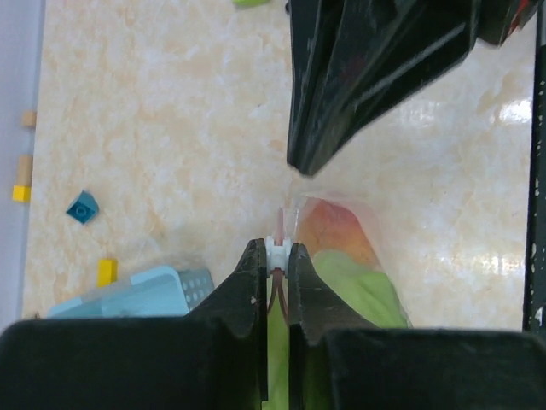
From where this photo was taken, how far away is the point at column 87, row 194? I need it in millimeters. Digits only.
557

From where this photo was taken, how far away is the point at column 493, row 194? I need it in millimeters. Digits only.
382

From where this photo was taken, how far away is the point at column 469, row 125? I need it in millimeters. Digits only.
392

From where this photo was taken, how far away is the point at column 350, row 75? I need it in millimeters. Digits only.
110

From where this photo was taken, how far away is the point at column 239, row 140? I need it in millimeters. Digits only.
484

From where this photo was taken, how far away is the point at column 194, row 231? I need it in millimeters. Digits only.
501

